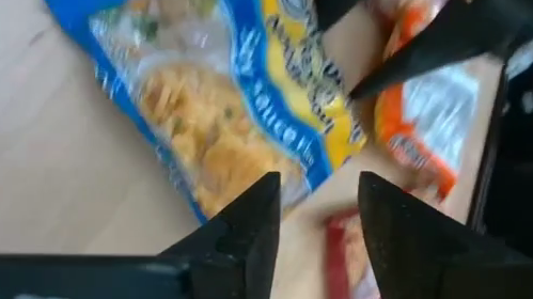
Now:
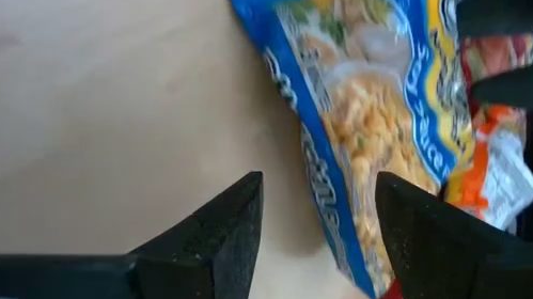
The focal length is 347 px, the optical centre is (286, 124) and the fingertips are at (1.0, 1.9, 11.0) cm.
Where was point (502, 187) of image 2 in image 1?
[432, 100]
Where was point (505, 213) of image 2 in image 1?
[444, 123]
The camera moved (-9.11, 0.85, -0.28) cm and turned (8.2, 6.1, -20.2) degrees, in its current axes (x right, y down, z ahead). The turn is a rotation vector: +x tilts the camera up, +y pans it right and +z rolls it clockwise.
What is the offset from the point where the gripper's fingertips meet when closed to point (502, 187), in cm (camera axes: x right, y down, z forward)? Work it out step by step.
In image 1: (432, 100)
Lens distortion: small
With the camera's turn undone = (432, 100) rotated by (-8.2, -6.1, 20.2) degrees = (383, 193)
Parallax in x = 383 - 502 = -119 px
Pixels from centre = 383 - 286 = 97 px
Depth = (focal length · move right - pixels from centre · move ahead) / parallax = (347 · (-9.11) - 97 · (-0.28)) / (-119) = (-3161.17 - (-27.16)) / (-119) = -3134.01 / (-119) = 26.3 cm
Right of the camera ≈ 16.6 cm
Down from the camera ≈ 4.8 cm
Offset = (right, down, depth) - fingertips = (16.6, 4.8, 26.3) - (1.0, 1.9, 11.0) = (15.6, 2.9, 15.3) cm
Between the fingers? no
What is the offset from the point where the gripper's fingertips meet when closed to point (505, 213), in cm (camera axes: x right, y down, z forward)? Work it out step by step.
In image 1: (444, 123)
Lens distortion: small
With the camera's turn undone = (444, 123) rotated by (-8.2, -6.1, 20.2) degrees = (387, 219)
Parallax in x = 387 - 505 = -118 px
Pixels from centre = 387 - 286 = 101 px
Depth = (focal length · move right - pixels from centre · move ahead) / parallax = (347 · (-9.11) - 101 · (-0.28)) / (-118) = (-3161.17 - (-28.28)) / (-118) = -3132.89 / (-118) = 26.5 cm
Right of the camera ≈ 17.0 cm
Down from the camera ≈ 6.8 cm
Offset = (right, down, depth) - fingertips = (17.0, 6.8, 26.5) - (1.0, 1.9, 11.0) = (16.0, 4.9, 15.5) cm
Between the fingers? no
